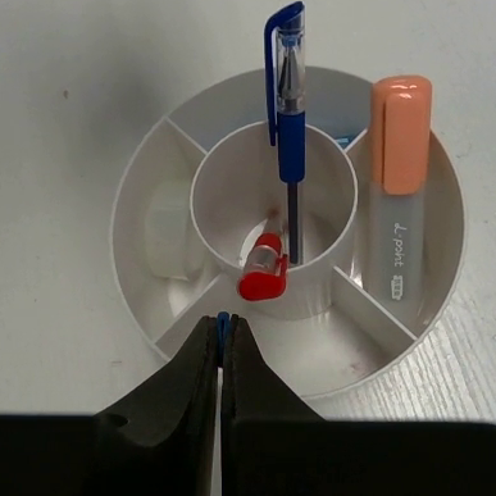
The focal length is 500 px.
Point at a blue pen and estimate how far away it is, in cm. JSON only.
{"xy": [286, 89], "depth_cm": 17.4}
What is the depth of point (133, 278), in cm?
22.8
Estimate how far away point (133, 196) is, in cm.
23.2
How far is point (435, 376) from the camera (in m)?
0.271
